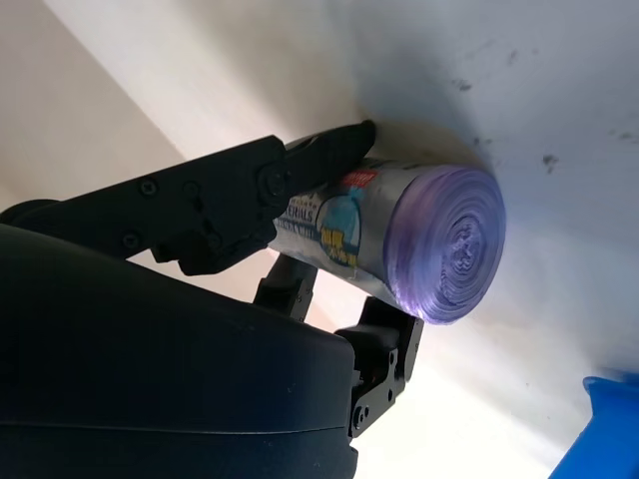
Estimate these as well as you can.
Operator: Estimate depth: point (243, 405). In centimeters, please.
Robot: About 6.6 cm.
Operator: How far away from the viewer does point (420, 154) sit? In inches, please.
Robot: 5.5 in, roughly.
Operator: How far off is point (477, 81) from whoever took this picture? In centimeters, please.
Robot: I'd say 10.6 cm.
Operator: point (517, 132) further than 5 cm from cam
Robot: yes
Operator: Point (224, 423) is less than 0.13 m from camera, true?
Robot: yes
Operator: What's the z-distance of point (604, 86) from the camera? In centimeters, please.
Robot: Maybe 8.4 cm.
